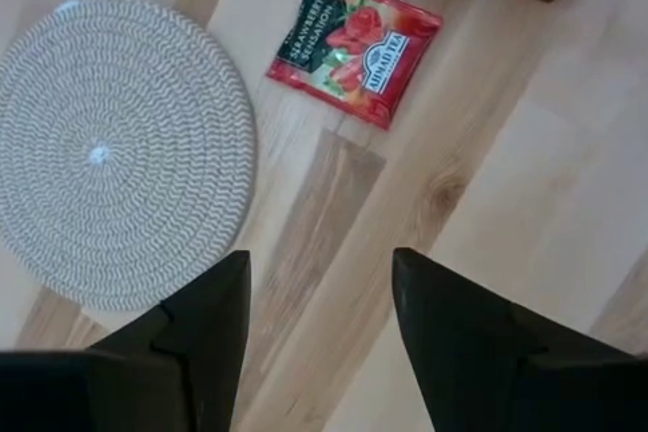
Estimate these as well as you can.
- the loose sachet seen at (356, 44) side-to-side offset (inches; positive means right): 1.1
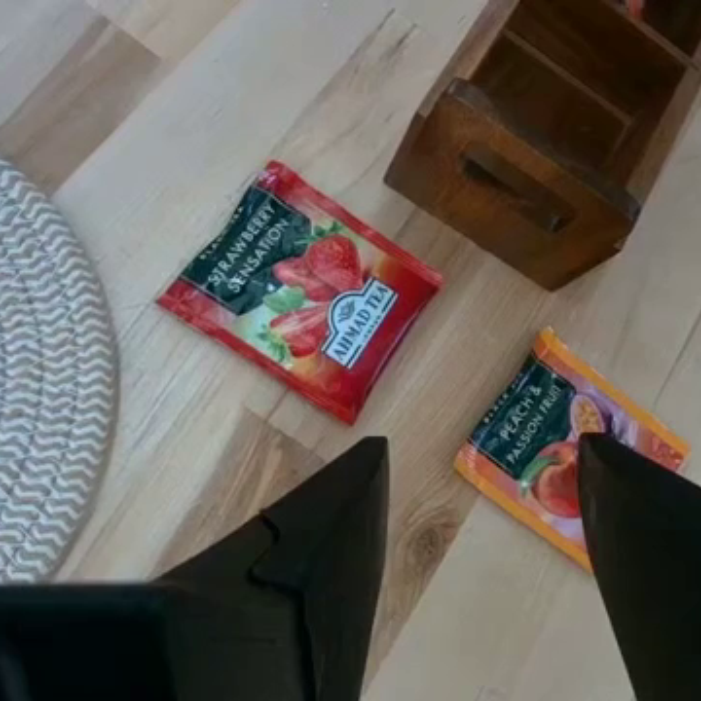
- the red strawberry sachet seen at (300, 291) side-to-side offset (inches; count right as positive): -2.1
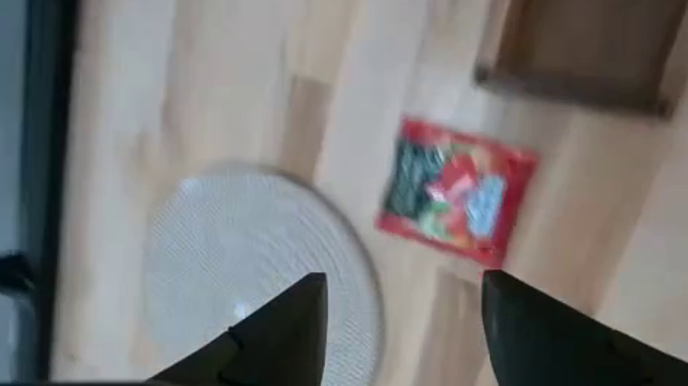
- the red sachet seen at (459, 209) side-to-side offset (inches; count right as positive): 1.6
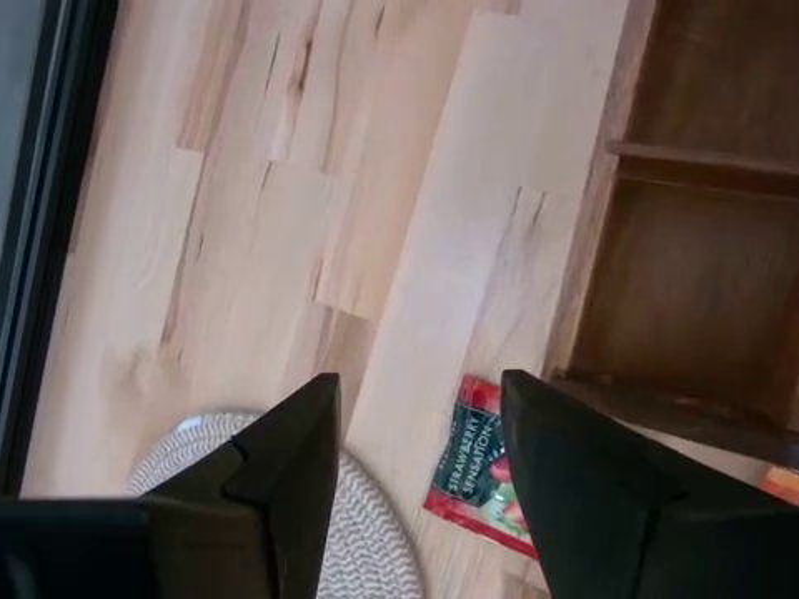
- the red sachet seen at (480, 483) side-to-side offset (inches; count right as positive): 1.4
